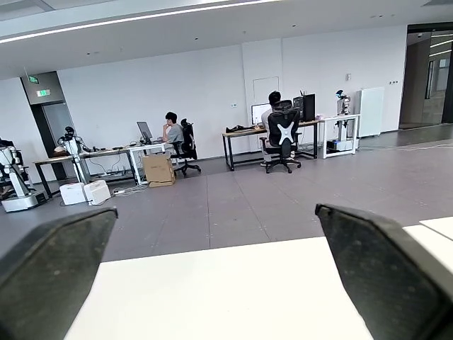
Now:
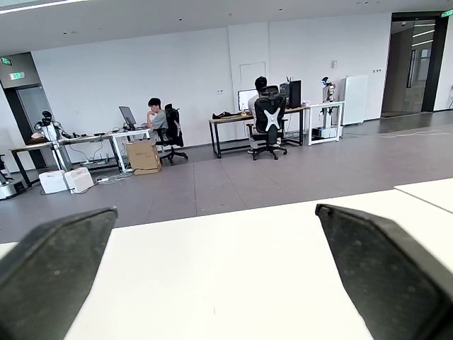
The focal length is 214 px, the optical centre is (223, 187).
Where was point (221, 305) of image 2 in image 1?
out of view
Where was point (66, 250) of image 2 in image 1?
on the gripper
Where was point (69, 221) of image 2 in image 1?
on the gripper
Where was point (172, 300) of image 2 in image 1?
out of view
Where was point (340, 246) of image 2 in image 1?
on the gripper
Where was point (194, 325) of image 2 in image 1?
out of view
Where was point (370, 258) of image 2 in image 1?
on the gripper
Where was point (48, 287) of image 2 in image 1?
on the gripper
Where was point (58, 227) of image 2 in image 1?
on the gripper
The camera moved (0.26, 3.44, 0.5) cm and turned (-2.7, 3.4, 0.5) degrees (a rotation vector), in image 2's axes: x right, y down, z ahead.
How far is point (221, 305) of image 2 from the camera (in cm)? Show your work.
In image 1: out of view, so can't triangulate
Depth by eye ~ 22.4 cm
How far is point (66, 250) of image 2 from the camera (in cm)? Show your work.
In image 1: it moves with the camera, so can't triangulate
Depth by eye ~ 6.8 cm
